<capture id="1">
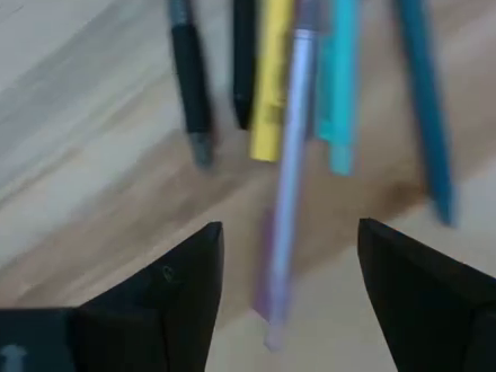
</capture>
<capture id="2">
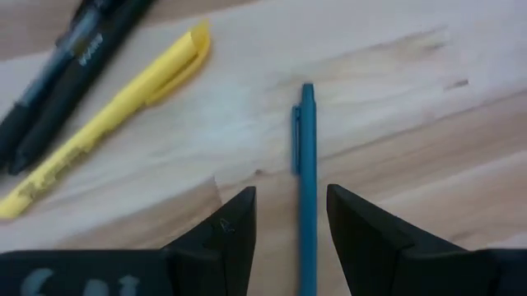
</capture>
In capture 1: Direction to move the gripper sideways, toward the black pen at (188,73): left.
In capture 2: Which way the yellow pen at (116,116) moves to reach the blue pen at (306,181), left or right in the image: right.
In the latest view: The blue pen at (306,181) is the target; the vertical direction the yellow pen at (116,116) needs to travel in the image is down.
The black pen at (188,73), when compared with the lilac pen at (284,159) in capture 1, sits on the left.
